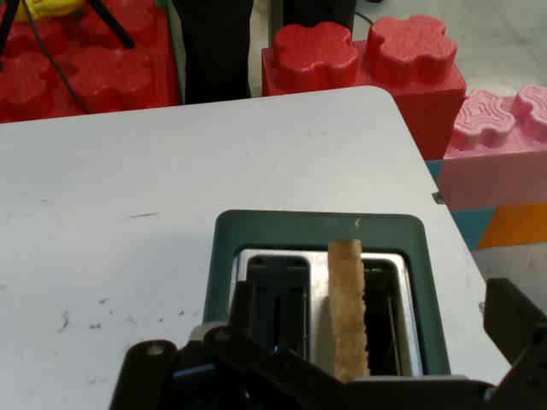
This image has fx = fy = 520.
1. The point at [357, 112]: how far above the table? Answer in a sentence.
Its height is 0.000 m.
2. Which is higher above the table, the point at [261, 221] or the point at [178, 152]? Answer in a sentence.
The point at [261, 221] is higher.
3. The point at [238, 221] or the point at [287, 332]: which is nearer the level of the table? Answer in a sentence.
It's the point at [287, 332].
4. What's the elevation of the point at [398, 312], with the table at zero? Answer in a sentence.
It's 0.153 m up.
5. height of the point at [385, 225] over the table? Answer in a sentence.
Its height is 0.160 m.
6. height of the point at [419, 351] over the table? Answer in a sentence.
Its height is 0.156 m.
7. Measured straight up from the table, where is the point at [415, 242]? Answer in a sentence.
It's 0.160 m up.
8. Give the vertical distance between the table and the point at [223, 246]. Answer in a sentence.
Its height is 0.157 m.
